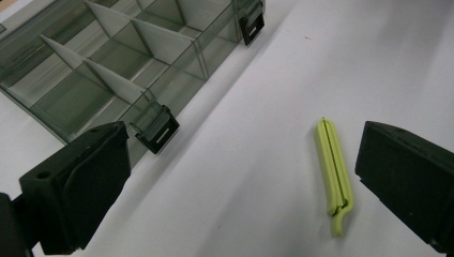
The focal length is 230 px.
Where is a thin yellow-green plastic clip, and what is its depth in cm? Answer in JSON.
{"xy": [337, 187], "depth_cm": 12.8}
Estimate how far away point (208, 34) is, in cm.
16.1
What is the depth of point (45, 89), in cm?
21.2
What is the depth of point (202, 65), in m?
0.17
